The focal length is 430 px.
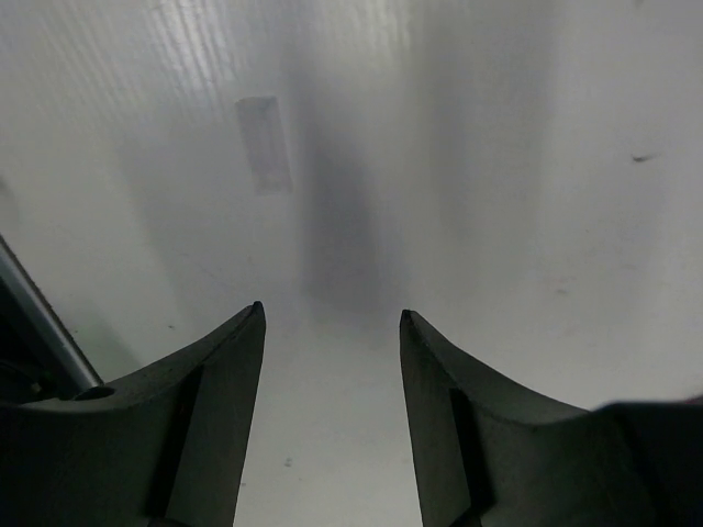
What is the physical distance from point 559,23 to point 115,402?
0.207 metres

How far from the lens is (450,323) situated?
252 millimetres

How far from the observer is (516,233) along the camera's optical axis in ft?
0.739

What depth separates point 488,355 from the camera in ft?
0.875

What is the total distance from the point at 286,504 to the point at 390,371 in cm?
15.2

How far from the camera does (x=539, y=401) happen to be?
0.244ft

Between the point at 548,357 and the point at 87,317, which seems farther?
the point at 548,357

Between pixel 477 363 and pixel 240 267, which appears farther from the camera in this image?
pixel 240 267

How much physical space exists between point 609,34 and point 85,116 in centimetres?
22.5

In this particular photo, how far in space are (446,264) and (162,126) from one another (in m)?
0.153

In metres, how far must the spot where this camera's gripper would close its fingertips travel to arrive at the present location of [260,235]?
0.082

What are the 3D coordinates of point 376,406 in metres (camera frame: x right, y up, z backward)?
(0.017, -0.092, -0.282)

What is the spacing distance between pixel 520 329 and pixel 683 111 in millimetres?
137

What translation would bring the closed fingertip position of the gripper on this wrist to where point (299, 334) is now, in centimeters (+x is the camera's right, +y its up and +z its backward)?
(-2.3, -2.1, -9.8)

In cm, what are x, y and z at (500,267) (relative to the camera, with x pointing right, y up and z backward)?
(8.2, -0.1, -23.5)

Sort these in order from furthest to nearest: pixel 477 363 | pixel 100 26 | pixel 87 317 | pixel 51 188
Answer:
pixel 87 317 > pixel 51 188 > pixel 100 26 > pixel 477 363

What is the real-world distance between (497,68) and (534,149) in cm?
4.3

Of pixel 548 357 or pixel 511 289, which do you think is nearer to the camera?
pixel 511 289

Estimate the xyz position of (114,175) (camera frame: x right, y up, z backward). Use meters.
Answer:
(-0.107, 0.041, -0.194)

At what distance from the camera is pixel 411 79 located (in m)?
0.183

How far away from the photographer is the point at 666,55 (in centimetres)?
18.7

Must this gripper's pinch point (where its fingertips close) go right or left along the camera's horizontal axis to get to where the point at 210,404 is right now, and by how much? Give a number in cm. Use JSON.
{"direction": "left", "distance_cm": 2.5}

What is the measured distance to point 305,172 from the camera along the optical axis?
200mm

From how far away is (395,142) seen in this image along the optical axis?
19.6cm

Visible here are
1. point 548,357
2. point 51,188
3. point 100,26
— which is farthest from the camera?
point 548,357

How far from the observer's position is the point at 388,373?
0.879 feet

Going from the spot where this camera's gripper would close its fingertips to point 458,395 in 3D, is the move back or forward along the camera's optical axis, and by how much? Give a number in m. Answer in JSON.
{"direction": "back", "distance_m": 0.071}
